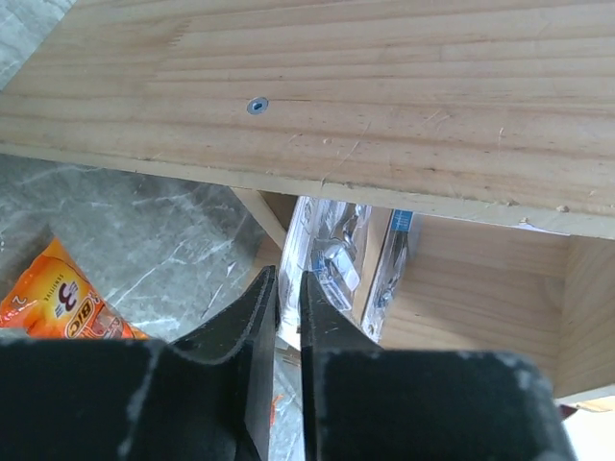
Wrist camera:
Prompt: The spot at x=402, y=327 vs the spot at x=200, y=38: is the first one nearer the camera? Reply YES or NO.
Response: NO

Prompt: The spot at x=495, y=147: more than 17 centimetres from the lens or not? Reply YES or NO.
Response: NO

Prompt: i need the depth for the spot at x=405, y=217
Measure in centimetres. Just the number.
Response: 44.0

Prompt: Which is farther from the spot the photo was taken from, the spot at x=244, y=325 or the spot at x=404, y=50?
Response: spot at x=404, y=50

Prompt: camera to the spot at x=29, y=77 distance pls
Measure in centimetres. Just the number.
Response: 24.8

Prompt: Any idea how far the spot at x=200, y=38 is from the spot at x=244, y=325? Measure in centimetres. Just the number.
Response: 17.8

